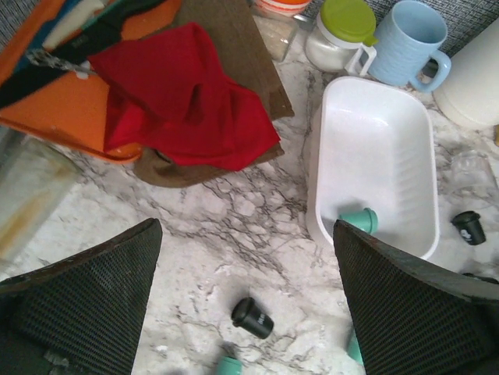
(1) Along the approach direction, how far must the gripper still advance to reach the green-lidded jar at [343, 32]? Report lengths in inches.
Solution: 14.1 inches along the approach axis.
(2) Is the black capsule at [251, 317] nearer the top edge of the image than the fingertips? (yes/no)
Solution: No.
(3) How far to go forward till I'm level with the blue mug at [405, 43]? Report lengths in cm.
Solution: Roughly 35.8 centimeters ahead of the tips.
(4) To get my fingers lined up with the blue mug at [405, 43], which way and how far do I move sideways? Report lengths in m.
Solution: 0.233 meters right, roughly.
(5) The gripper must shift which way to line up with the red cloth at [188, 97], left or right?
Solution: Left, that's it.
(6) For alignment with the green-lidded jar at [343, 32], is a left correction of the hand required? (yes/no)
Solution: no
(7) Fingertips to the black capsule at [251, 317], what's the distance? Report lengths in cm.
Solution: My estimate: 21.9 centimeters.
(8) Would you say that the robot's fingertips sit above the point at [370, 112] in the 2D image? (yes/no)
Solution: No.
